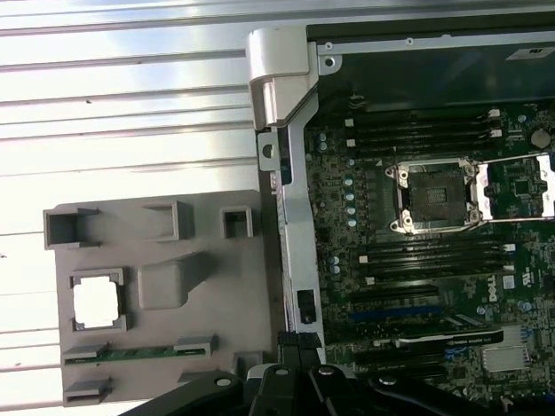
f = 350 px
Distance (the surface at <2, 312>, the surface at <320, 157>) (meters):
0.371
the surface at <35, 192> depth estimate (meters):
0.371
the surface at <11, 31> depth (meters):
0.380
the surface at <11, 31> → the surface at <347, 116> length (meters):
0.374
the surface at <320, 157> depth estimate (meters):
0.361
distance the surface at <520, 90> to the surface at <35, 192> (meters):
0.502
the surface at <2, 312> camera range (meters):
0.364
